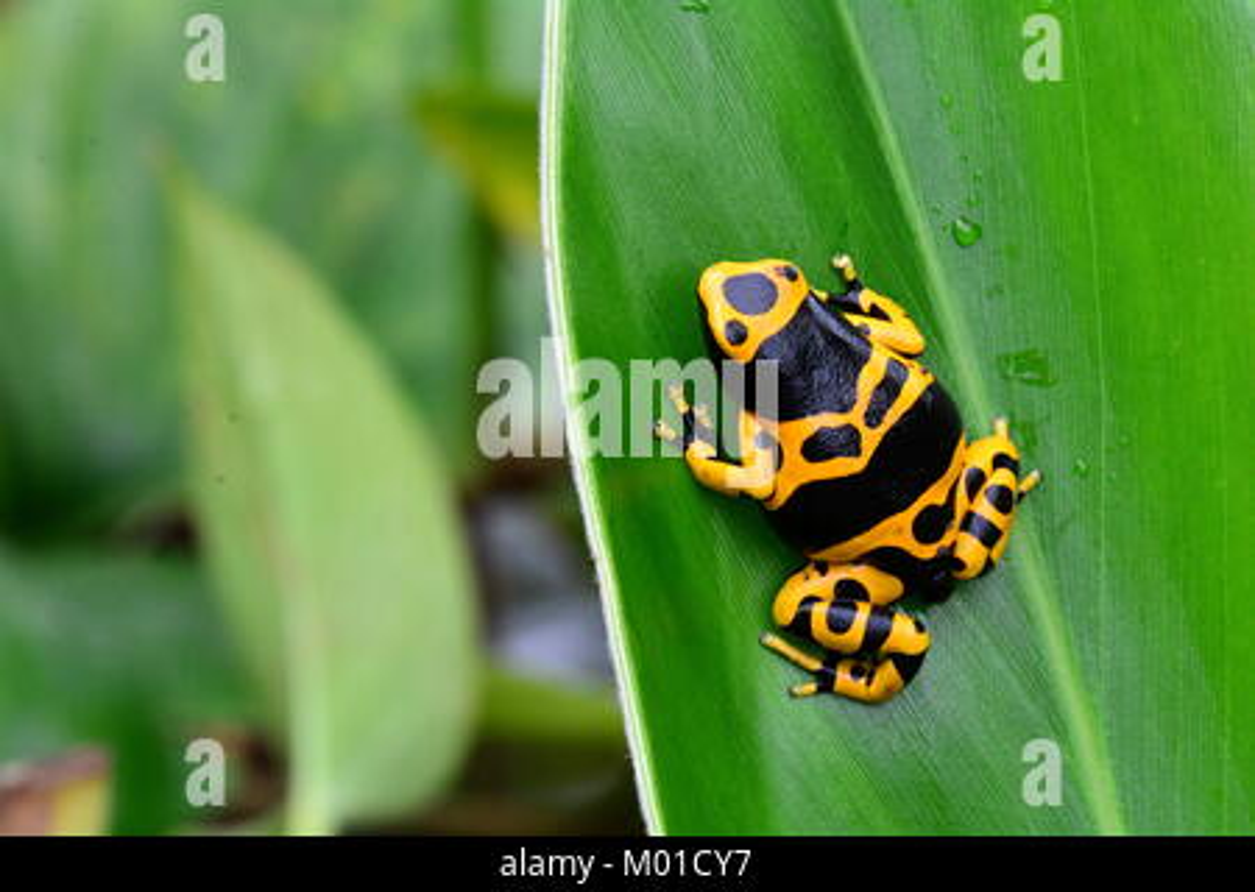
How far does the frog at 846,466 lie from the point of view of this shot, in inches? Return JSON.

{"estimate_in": 7.9}

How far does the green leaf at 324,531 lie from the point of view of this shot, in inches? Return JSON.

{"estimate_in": 9.8}

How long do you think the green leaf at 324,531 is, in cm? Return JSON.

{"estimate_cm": 7.0}

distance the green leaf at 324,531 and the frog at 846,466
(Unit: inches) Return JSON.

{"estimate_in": 2.8}

